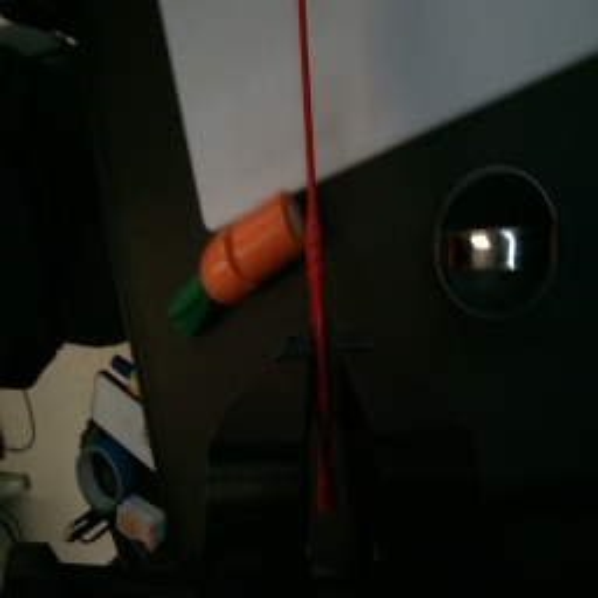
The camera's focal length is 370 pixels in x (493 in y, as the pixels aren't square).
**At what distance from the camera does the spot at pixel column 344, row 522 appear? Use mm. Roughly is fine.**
261 mm

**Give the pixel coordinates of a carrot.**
column 244, row 253

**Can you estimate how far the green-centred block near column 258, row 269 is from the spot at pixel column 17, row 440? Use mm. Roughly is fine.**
no green-centred block visible

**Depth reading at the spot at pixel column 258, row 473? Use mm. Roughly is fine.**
71 mm

